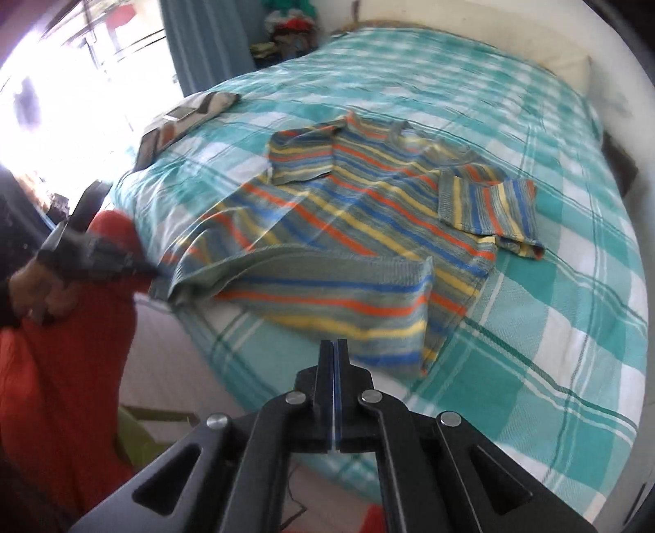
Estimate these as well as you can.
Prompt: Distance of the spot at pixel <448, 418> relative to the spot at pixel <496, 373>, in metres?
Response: 0.169 m

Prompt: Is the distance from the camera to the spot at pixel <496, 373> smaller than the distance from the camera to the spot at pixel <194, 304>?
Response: yep

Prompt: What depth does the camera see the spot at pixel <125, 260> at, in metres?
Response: 0.241 m

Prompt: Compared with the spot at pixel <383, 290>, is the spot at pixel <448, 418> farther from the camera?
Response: nope

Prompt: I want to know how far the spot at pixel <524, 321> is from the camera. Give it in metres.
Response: 0.204 m

